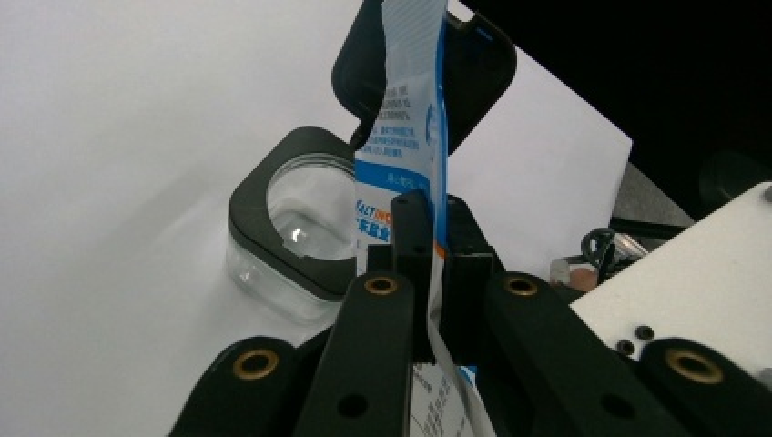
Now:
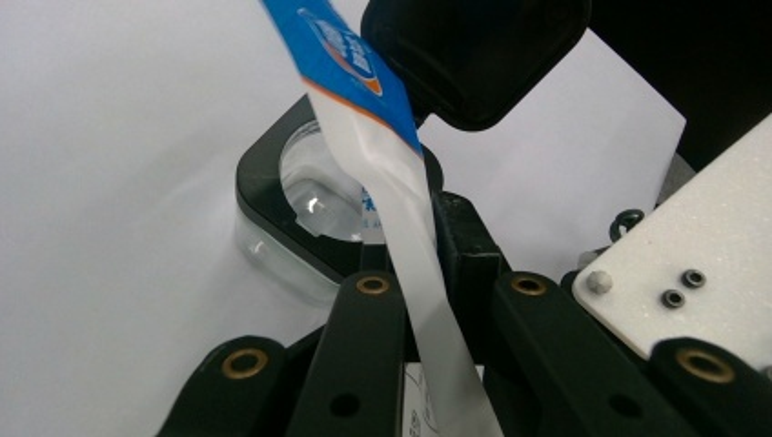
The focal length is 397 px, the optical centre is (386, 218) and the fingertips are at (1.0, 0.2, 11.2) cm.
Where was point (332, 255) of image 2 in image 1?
[319, 275]
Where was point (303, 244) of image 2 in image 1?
[291, 266]
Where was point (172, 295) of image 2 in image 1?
[168, 324]
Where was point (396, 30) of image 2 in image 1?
[361, 78]
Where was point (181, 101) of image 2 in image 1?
[171, 145]
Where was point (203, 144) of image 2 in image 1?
[193, 184]
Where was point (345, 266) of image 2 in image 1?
[332, 284]
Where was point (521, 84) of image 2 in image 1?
[469, 117]
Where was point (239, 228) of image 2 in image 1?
[230, 258]
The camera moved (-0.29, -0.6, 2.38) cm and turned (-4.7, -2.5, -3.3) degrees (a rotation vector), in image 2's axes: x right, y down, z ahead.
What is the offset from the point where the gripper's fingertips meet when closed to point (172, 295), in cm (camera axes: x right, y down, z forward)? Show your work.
Match in image 1: (168, 324)
Lens distortion: small
Corrected for the turn = (168, 324) rotated by (4.7, 2.5, 3.3) degrees = (189, 276)
Parallax in y = 276 - 295 = -19 px
Pixels from centre = 276 - 218 = 58 px
Depth = (focal length · move down - pixels from centre · move ahead) / parallax = (397 · (-0.6) - 58 · 2.38) / (-19) = (-238.2 - 138.04) / (-19) = -376.24 / (-19) = 19.8 cm
Right of the camera = (x - centre x) · depth / focal length = (172 - 386) · 19.8 / 397 = -10.7 cm
Down from the camera = (y - centre y) · depth / focal length = (295 - 218) · 19.8 / 397 = 3.8 cm
From the fingertips = (right, down, depth) - fingertips = (-10.7, 3.8, 19.8) - (1.0, 0.2, 11.2) = (-11.7, 3.6, 8.6) cm
Between the fingers? no
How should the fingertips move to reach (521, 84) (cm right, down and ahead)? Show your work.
Match in image 1: (469, 117)
Lens distortion: small
Corrected for the turn = (469, 117) rotated by (4.7, 2.5, 3.3) degrees = (496, 86)
Parallax in x = 496 - 521 = -25 px
Pixels from centre = 496 - 386 = 110 px
Depth = (focal length · move right - pixels from centre · move ahead) / parallax = (397 · (-0.29) - 110 · 2.38) / (-25) = (-115.13 - 261.8) / (-25) = -376.93 / (-25) = 15.1 cm
Right of the camera = (x - centre x) · depth / focal length = (521 - 386) · 15.1 / 397 = 5.1 cm
Down from the camera = (y - centre y) · depth / focal length = (84 - 218) · 15.1 / 397 = -5.1 cm
From the fingertips = (right, down, depth) - fingertips = (5.1, -5.1, 15.1) - (1.0, 0.2, 11.2) = (4.1, -5.3, 3.9) cm
Between the fingers? no
